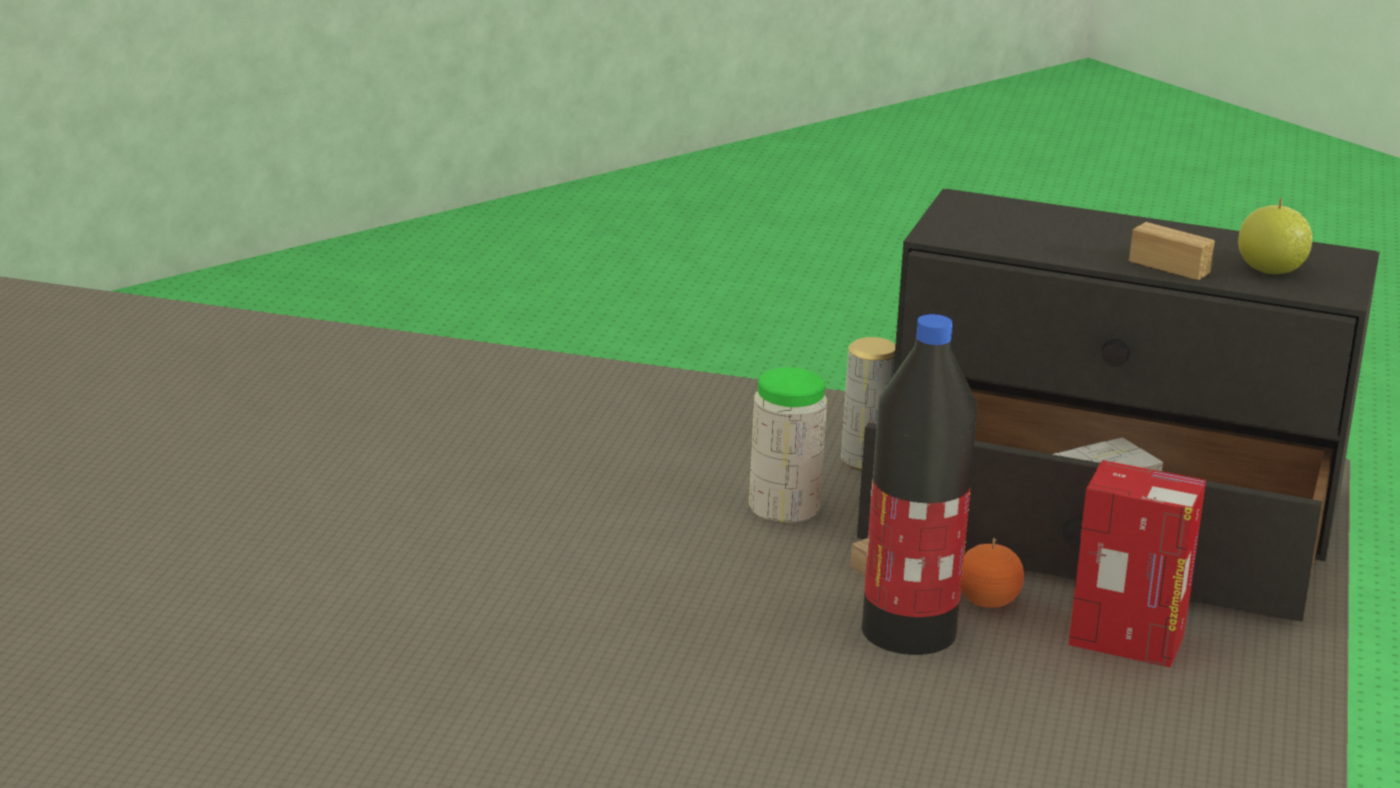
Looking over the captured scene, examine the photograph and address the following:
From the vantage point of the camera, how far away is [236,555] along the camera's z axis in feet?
7.617

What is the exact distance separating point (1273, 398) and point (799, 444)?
0.460 m

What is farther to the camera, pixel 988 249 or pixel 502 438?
pixel 502 438

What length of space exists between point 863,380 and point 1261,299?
418mm

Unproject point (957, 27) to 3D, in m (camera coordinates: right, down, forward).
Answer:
(0.611, -0.870, 5.738)

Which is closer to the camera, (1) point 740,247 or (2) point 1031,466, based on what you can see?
(2) point 1031,466

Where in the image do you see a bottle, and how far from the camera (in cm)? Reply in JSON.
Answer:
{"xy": [920, 498], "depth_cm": 213.3}

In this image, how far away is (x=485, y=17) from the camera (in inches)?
189.67

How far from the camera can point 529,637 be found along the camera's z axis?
86.68 inches

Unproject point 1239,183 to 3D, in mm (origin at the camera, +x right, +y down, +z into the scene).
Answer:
(1174, -458, 5258)

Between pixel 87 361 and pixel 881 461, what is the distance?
1.031 m

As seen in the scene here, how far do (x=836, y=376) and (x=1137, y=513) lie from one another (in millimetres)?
2100

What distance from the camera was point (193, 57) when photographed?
173.83 inches

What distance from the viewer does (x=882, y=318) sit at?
14.721 feet

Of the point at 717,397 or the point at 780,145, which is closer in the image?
the point at 717,397

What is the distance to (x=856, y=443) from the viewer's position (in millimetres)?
2525

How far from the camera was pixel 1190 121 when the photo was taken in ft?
18.526

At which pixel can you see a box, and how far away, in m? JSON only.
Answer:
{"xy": [1136, 562], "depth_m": 2.166}

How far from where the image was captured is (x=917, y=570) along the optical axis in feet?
7.093
